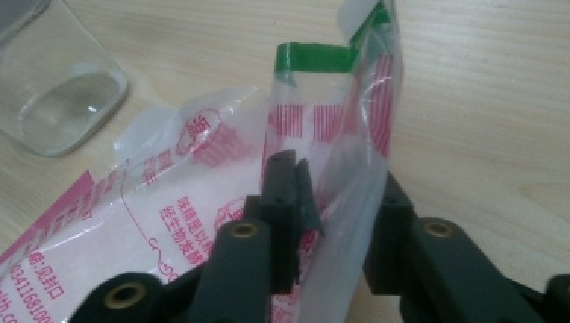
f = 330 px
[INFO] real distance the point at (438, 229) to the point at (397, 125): 0.10 meters
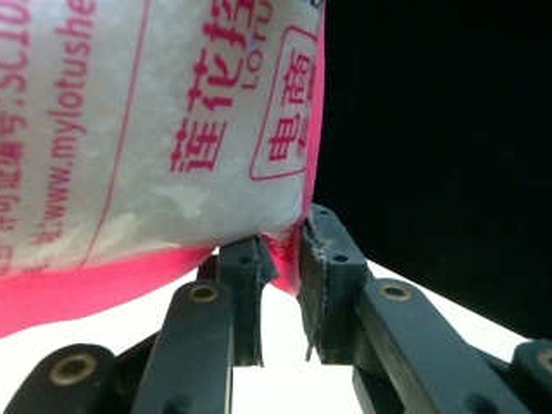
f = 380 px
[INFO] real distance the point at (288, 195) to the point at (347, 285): 0.02 meters
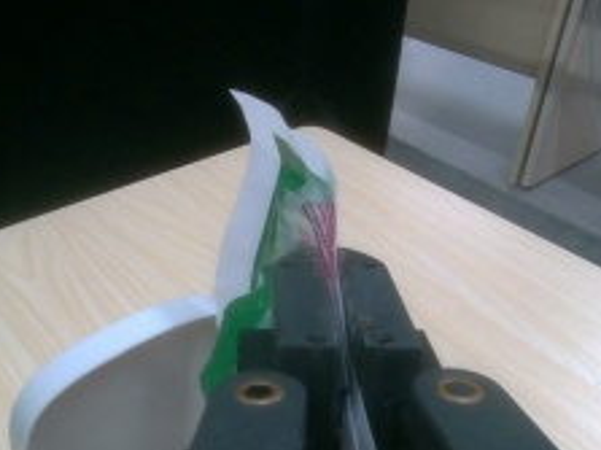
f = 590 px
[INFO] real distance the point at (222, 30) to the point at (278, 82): 0.20 meters
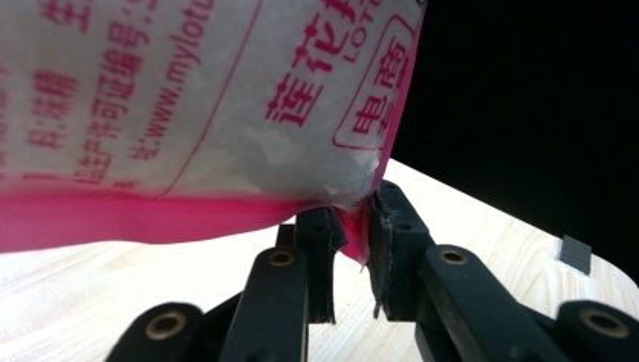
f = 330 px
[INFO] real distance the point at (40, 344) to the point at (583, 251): 0.36 meters
